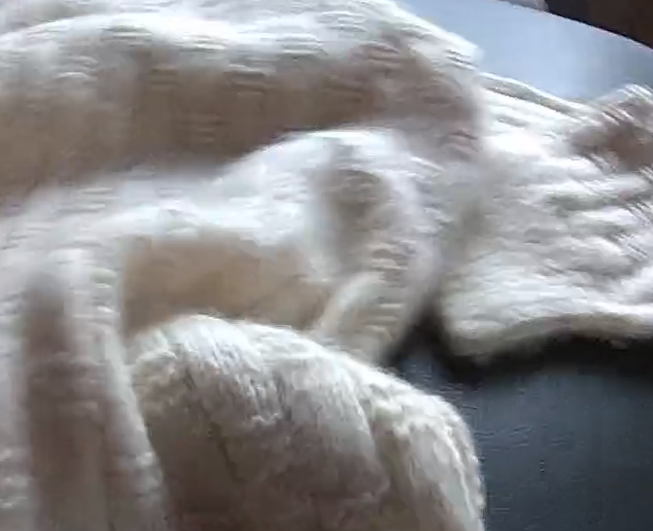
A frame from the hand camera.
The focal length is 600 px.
Q: Give me the depth of the spot at pixel column 212, row 417. Round it.
A: 11 cm.
Q: Give me the depth of the spot at pixel column 452, row 438. Round it.
A: 11 cm.
Q: Give me the depth of the spot at pixel column 509, row 473. Round it.
A: 14 cm.
Q: Give me the depth of the spot at pixel column 619, row 395. Round it.
A: 17 cm.
Q: Give me the depth of the spot at pixel column 395, row 469. Round it.
A: 11 cm.
